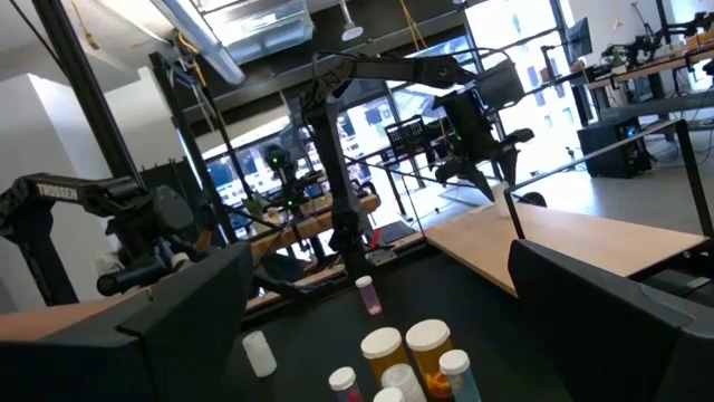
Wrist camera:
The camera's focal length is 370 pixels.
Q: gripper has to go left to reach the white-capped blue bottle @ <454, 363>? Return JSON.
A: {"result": false}
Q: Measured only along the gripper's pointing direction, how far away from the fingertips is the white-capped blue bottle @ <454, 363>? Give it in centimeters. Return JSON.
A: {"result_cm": 15.2}
